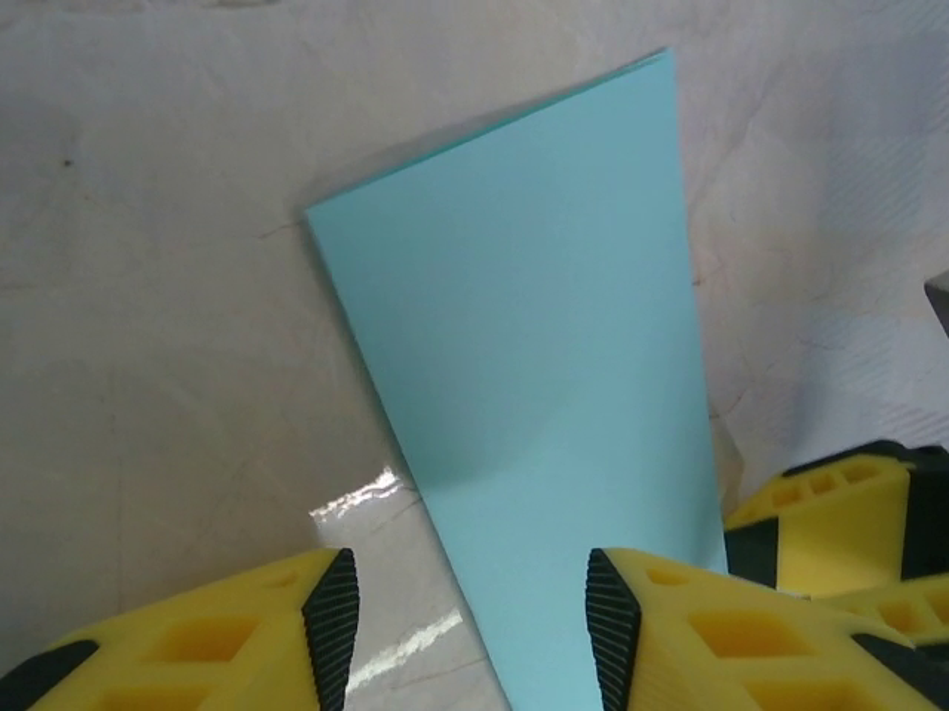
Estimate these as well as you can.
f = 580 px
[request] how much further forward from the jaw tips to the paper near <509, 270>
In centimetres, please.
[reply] 3.7 cm
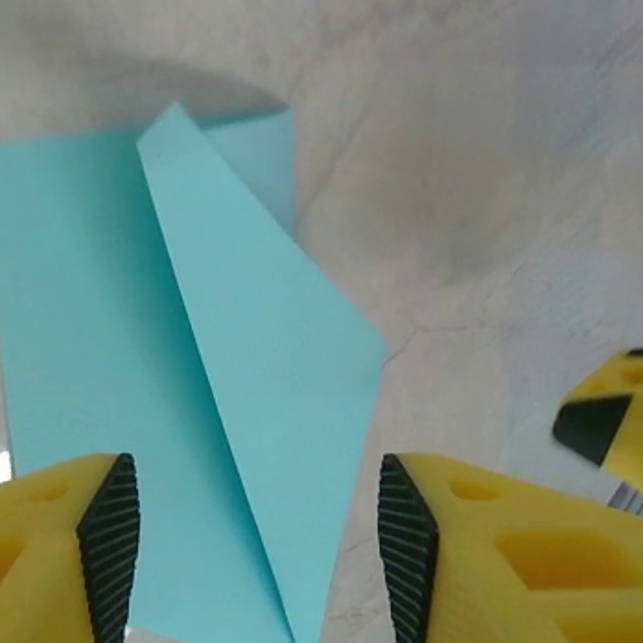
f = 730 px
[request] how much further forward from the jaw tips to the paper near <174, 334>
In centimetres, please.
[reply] 8.2 cm
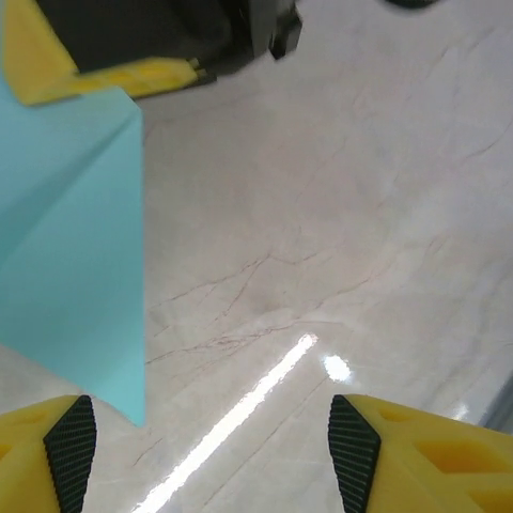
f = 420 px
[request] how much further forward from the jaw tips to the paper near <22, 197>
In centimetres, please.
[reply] 8.3 cm
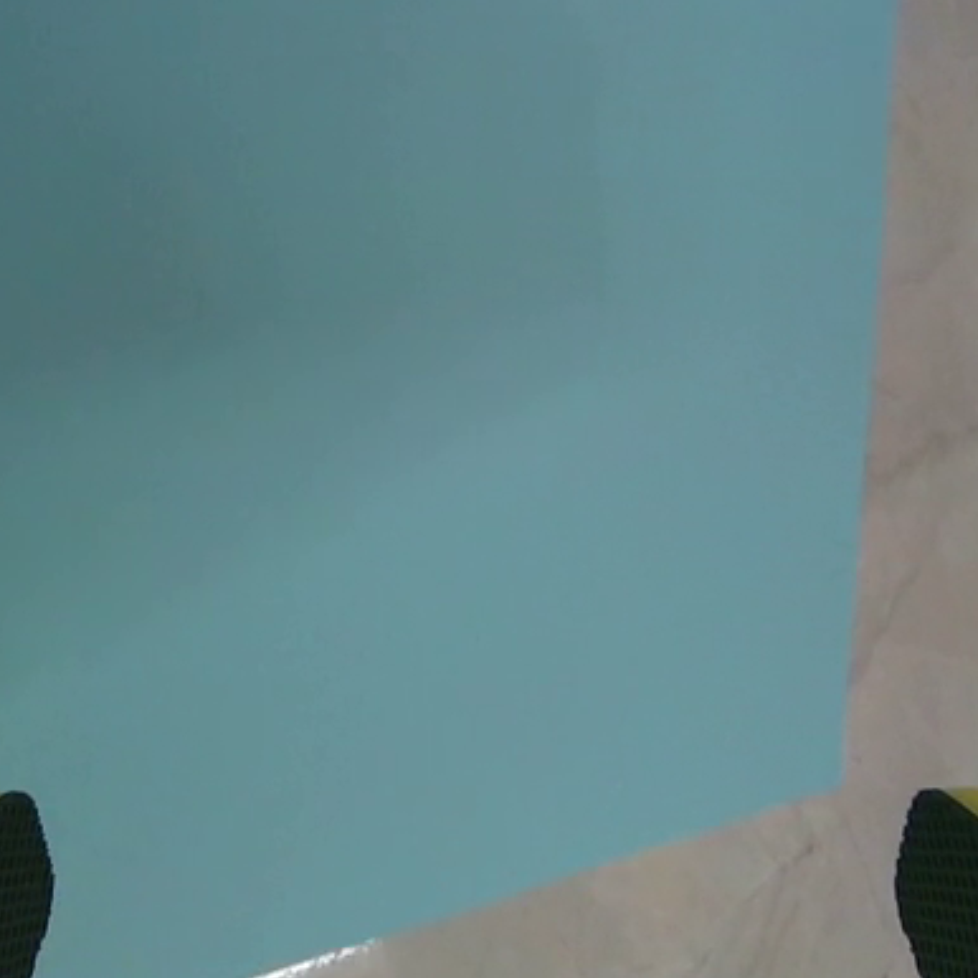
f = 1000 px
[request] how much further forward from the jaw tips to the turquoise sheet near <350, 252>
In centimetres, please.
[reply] 6.5 cm
